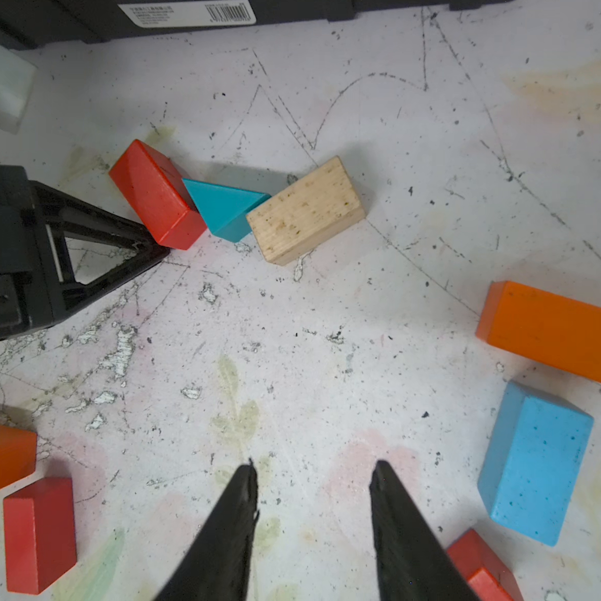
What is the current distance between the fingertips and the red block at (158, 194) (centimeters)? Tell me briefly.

18 cm away.

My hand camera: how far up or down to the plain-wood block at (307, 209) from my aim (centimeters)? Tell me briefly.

Target offset 4 cm up.

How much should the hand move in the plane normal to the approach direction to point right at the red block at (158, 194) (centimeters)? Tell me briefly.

Shift 9 cm left and 4 cm up.

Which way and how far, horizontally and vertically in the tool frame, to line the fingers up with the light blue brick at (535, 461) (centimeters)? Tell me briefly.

Shift 10 cm right and 5 cm down.

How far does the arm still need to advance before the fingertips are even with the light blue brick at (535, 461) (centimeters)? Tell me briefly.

Around 5 cm forward.

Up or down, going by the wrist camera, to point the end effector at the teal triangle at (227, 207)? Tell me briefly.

Up, toward the teal triangle at (227, 207).

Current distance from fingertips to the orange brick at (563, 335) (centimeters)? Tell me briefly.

Distance is 13 cm.

